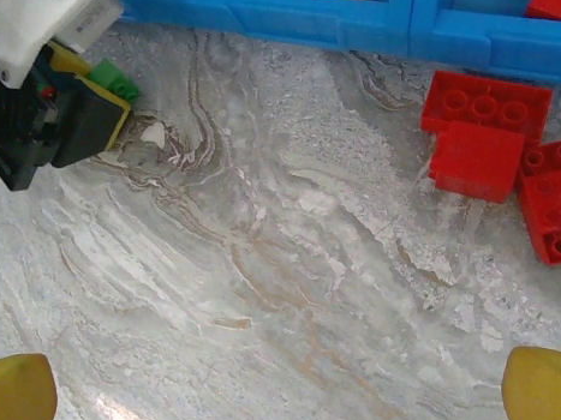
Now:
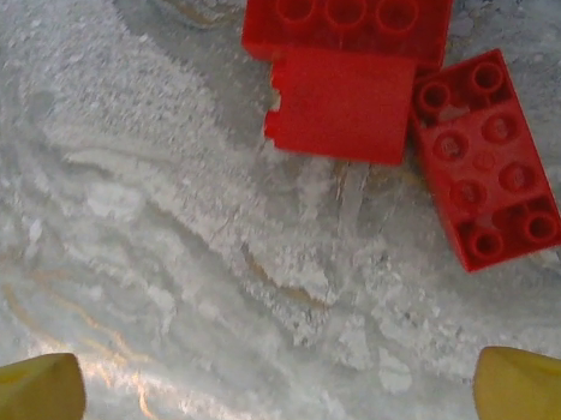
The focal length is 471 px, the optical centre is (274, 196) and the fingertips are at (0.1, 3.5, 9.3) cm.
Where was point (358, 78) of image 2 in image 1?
[490, 141]
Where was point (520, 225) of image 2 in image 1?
out of view
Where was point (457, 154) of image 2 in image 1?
[546, 192]
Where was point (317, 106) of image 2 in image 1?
[462, 153]
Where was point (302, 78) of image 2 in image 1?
[454, 138]
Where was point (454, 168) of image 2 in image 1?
[543, 200]
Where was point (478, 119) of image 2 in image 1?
out of view
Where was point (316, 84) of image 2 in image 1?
[464, 141]
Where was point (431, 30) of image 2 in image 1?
[535, 123]
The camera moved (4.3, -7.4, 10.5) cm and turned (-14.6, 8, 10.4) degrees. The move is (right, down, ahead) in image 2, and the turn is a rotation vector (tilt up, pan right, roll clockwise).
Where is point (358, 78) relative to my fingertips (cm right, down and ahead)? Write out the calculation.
In image 1: (490, 141)
Lens distortion: small
Corrected for the turn = (490, 141) rotated by (14.6, -8, -10.4) degrees = (403, -15)
Shift in y = -15 − 78 = -93 px
Pixels from centre = -15 − 196 = -211 px
Depth = (focal length × move down − pixels from centre × move ahead) / shift = (471 × (-7.4) − (-211) × 10.5) / (-93) = (-3485.4 − (-2215.5)) / (-93) = -1269.9 / (-93) = 13.7 cm
Right of the camera = (x − centre x) × depth / focal length = (358 − 274) × 13.7 / 471 = 2.4 cm
Down from the camera = (y − centre y) × depth / focal length = (78 − 196) × 13.7 / 471 = -3.4 cm
Offset = (right, down, depth) − fingertips = (2.4, -3.4, 13.7) − (0.1, 3.5, 9.3) = (2.3, -6.9, 4.4) cm
Would the fingertips close on that exact spot? no
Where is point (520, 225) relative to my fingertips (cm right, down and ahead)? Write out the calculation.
In image 1: out of view, so can't triangulate
Estimated depth ≈ 14.3 cm
Right of the camera = (x − centre x) × depth / focal length = (520 − 274) × 14.3 / 471 = 7.5 cm
Down from the camera = (y − centre y) × depth / focal length = (225 − 196) × 14.3 / 471 = 0.9 cm
Offset = (right, down, depth) − fingertips = (7.5, 0.9, 14.3) − (0.1, 3.5, 9.3) = (7.4, -2.6, 5.0) cm
Would the fingertips close on that exact spot? no
